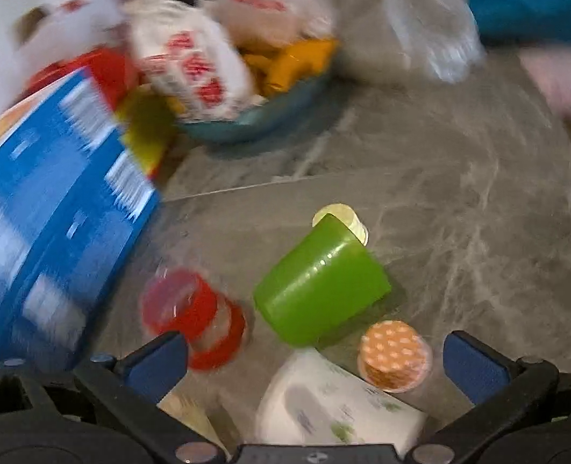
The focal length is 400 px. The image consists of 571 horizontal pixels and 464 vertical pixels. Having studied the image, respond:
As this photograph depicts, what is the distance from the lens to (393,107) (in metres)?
0.468

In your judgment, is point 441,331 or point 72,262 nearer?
point 441,331

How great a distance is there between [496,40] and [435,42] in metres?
0.150

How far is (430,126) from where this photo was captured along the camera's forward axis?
42.2 cm

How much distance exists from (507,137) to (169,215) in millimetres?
395

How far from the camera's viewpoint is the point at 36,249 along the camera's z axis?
0.327 meters

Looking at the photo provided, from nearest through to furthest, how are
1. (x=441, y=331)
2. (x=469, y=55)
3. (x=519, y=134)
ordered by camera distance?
(x=441, y=331) → (x=519, y=134) → (x=469, y=55)

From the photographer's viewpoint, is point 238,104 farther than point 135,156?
No

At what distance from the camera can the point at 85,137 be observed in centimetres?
39.2

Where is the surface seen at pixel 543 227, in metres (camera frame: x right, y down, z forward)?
(0.215, -0.005, 0.287)

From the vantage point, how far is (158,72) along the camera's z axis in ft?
1.363

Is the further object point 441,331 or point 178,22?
point 178,22

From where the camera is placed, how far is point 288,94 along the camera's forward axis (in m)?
0.437

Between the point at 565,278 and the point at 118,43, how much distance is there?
679 mm

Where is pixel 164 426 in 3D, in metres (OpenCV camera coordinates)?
(-0.024, 0.037, 0.068)

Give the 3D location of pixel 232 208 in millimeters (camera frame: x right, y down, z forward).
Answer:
(-59, -26, 440)

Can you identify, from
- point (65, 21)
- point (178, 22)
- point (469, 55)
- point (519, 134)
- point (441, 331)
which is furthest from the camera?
point (65, 21)

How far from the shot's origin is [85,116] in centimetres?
39.0

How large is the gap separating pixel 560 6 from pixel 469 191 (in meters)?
0.336

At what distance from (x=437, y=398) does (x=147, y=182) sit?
1.342 feet

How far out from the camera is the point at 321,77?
45.4 centimetres

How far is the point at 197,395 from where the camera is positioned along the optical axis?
11.71 inches

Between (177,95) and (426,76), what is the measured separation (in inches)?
11.92
